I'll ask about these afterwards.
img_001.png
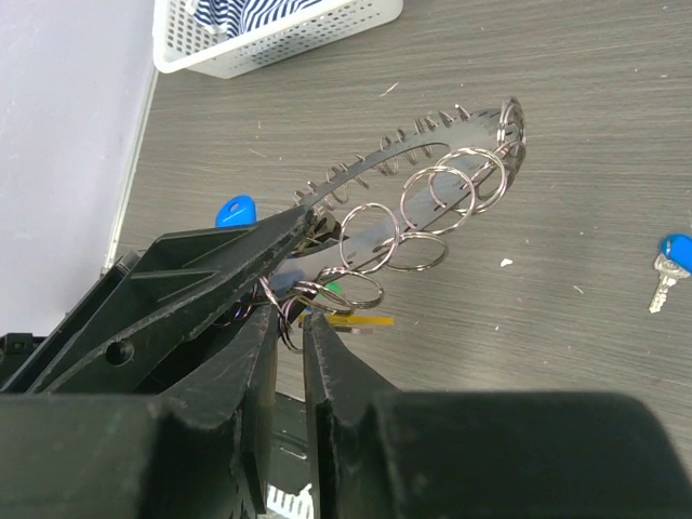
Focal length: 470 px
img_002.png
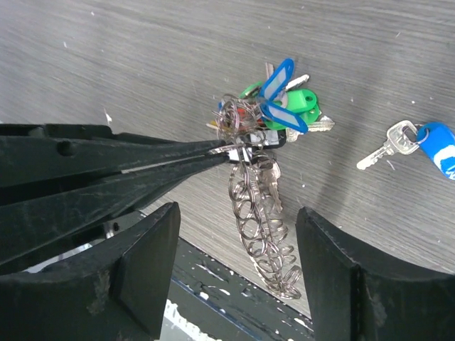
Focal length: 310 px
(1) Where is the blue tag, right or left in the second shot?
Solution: right
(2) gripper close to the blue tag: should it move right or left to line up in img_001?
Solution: left
